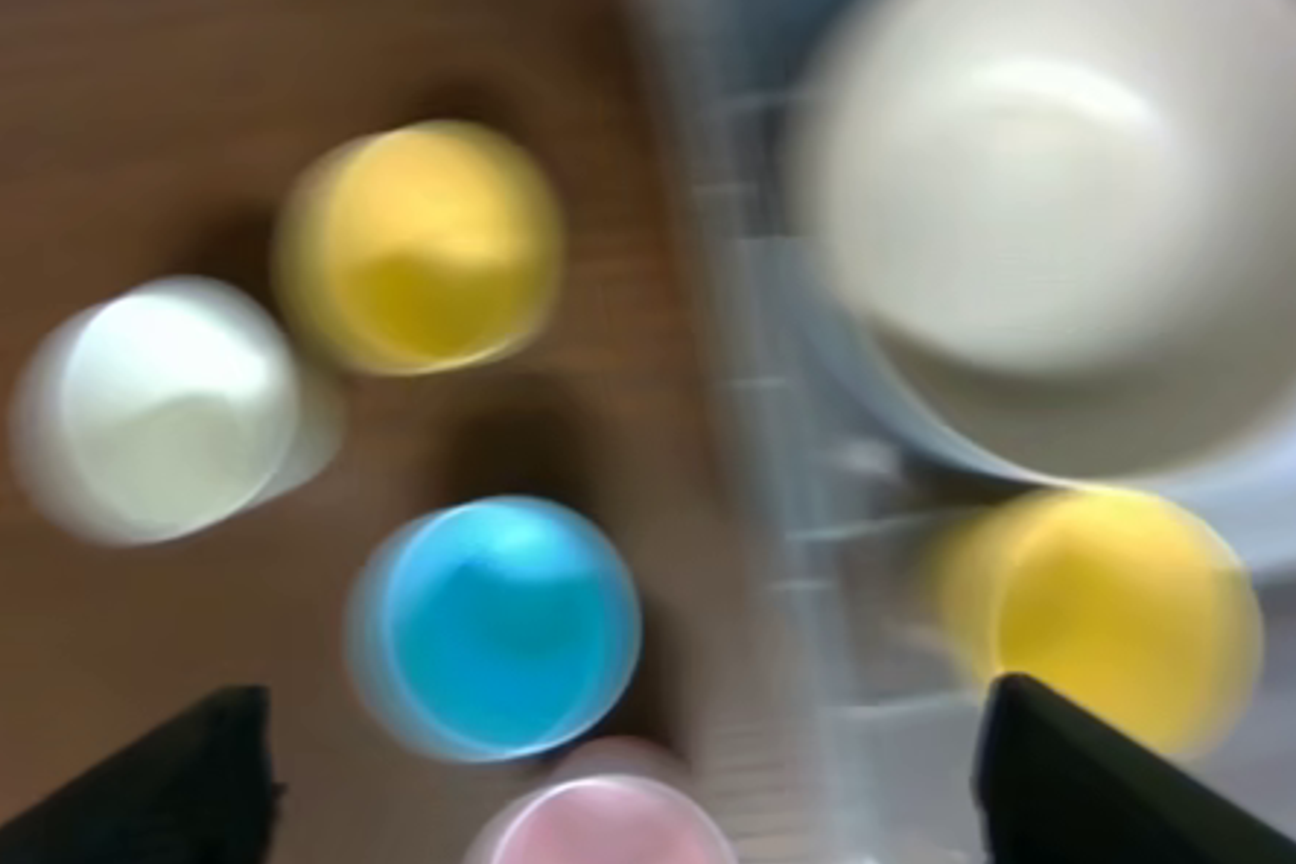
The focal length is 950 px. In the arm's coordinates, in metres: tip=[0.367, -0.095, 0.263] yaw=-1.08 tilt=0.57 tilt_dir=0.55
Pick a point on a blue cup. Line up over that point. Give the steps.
Blue cup: pixel (491, 620)
Going straight down, the gripper lands at: (628, 558)
Gap right in the image ≈ -0.049 m
Gap up in the image ≈ -0.021 m
Image right, in the arm's axes = (cos(yaw), sin(yaw)) = (cos(-1.08), sin(-1.08)) = (0.471, -0.882)
Image up, in the arm's axes = (-sin(yaw), cos(yaw)) = (0.882, 0.471)
Move = gap right × image right + gap up × image up = -0.049 × (0.471, -0.882) + (-0.021) × (0.882, 0.471) = (-0.042, 0.033) m
Goal = tip + move = (0.367, -0.095) + (-0.042, 0.033) = (0.325, -0.062) m
Distance to move = √((-0.042)² + 0.033²) = 0.053 m
Lined up to begin with (within 0.02 m)? 0.053 ≥ 0.02, so no
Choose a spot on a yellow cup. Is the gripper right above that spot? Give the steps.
Yellow cup: pixel (418, 220)
Going straight down, the gripper lands at: (628, 558)
Gap right in the image ≈ -0.074 m
Gap up in the image ≈ 0.120 m
Image right, in the arm's axes = (cos(yaw), sin(yaw)) = (cos(-1.08), sin(-1.08)) = (0.471, -0.882)
Image up, in the arm's axes = (-sin(yaw), cos(yaw)) = (0.882, 0.471)
Move = gap right × image right + gap up × image up = -0.074 × (0.471, -0.882) + 0.120 × (0.882, 0.471) = (0.071, 0.122) m
Goal = tip + move = (0.367, -0.095) + (0.071, 0.122) = (0.438, 0.027) m
Distance to move = √(0.071² + 0.122²) = 0.141 m
Lined up (within 0.02 m)? 0.141 ≥ 0.02, so no
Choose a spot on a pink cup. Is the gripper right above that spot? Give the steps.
Pink cup: pixel (602, 847)
Going straight down, the gripper lands at: (628, 558)
Gap right in the image ≈ -0.005 m
Gap up in the image ≈ -0.087 m
Image right, in the arm's axes = (cos(yaw), sin(yaw)) = (cos(-1.08), sin(-1.08)) = (0.471, -0.882)
Image up, in the arm's axes = (-sin(yaw), cos(yaw)) = (0.882, 0.471)
Move = gap right × image right + gap up × image up = -0.005 × (0.471, -0.882) + (-0.087) × (0.882, 0.471) = (-0.079, -0.037) m
Goal = tip + move = (0.367, -0.095) + (-0.079, -0.037) = (0.288, -0.132) m
Distance to move = √((-0.079)² + (-0.037)²) = 0.087 m
Lined up (within 0.02 m)? 0.087 ≥ 0.02, so no
